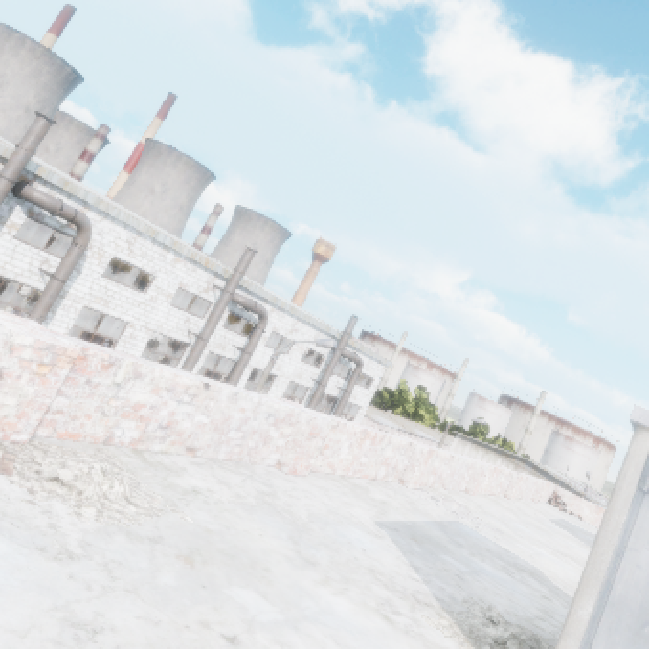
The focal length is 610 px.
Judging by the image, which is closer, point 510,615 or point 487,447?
point 510,615

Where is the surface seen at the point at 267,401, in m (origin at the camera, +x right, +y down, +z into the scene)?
(-0.67, 0.89, 7.94)

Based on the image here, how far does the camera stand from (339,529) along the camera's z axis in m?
7.18

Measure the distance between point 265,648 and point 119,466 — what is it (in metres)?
2.42

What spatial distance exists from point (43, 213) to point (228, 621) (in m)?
24.8

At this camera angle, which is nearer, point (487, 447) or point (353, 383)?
point (353, 383)

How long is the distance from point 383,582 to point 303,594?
4.61ft

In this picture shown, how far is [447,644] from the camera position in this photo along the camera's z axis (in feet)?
17.5

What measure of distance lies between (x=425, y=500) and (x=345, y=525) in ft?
16.0

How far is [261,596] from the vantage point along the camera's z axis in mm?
4580

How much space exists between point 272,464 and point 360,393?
4465 cm

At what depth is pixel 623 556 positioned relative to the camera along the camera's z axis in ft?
15.0

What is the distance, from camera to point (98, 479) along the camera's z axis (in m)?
4.93

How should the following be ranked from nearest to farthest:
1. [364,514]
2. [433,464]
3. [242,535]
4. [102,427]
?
[242,535]
[102,427]
[364,514]
[433,464]

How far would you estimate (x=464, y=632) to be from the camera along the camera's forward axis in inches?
228

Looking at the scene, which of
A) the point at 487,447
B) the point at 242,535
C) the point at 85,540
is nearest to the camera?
the point at 85,540

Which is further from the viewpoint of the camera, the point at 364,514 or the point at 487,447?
the point at 487,447

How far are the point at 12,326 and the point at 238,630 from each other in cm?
276

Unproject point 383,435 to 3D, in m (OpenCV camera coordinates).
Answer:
(1.10, 1.87, 11.09)

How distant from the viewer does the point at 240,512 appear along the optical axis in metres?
6.13

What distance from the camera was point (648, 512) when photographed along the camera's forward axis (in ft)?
15.0

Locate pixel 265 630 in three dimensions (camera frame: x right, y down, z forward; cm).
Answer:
(-33, 183, 413)

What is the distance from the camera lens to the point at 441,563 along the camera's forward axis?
7834 millimetres
